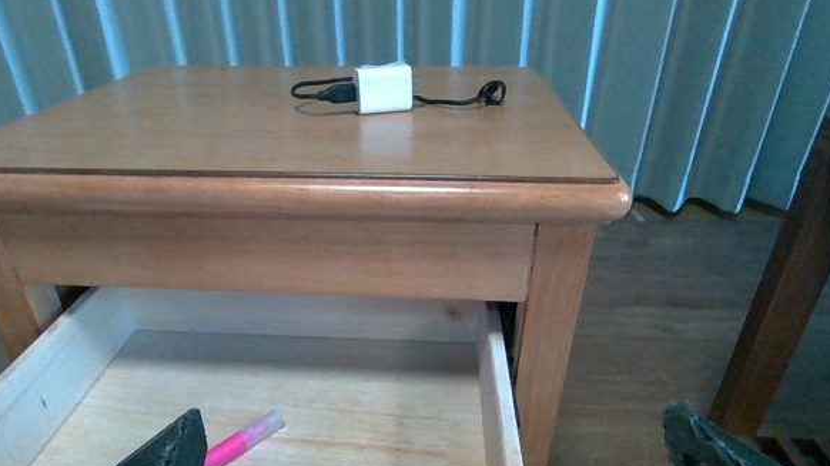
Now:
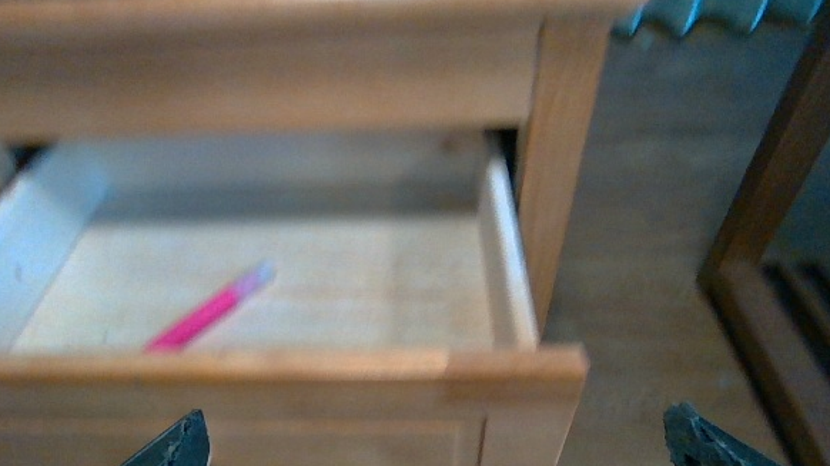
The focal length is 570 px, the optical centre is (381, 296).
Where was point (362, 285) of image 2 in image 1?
[366, 439]
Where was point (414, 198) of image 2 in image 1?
[420, 357]
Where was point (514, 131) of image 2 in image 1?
[513, 306]
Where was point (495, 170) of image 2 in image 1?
[495, 343]
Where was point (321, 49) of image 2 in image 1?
[347, 231]
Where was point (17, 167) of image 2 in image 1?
[63, 305]
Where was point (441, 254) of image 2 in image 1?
[442, 413]
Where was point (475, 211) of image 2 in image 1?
[476, 375]
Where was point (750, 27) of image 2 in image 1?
[734, 210]
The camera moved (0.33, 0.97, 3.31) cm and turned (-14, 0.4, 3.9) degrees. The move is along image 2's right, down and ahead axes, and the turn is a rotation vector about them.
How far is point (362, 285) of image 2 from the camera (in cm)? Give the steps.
In image 1: (366, 439)
Lens distortion: small
Corrected for the turn = (366, 439) rotated by (14, -0.4, -3.9) degrees = (367, 298)
Disparity in y = 298 - 285 = 13 px
Pixels from centre = 298 - 296 = 2 px
Depth = (focal length × move down - pixels from centre × move ahead) / disparity = (570 × 0.97 - 2 × 3.31) / 13 = (552.9 - 6.62) / 13 = 546.28 / 13 = 42.0 cm
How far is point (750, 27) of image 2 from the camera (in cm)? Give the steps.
In image 1: (734, 210)
Lens distortion: small
Corrected for the turn = (734, 210) rotated by (14, -0.4, -3.9) degrees = (743, 33)
Disparity in x = 743 - 750 = -7 px, too small to triangulate
Depth by eye ≈ 130.1 cm
